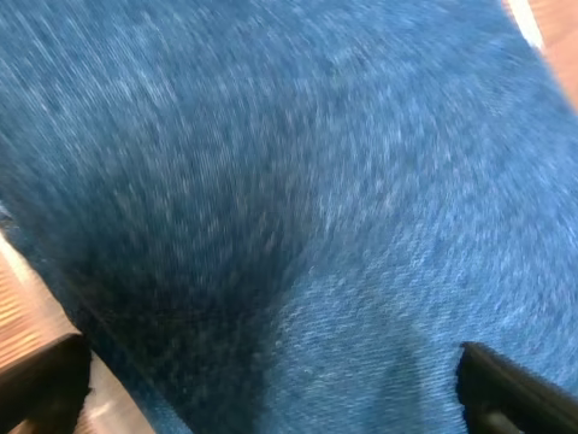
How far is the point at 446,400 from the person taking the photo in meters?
0.263

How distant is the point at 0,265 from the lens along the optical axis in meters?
0.235

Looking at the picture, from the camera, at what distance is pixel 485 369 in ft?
0.274

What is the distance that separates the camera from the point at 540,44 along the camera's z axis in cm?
32.6

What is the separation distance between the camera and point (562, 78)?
33.3 centimetres

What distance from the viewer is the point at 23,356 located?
0.239 m

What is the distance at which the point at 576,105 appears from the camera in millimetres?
336

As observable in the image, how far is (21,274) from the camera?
0.238 meters
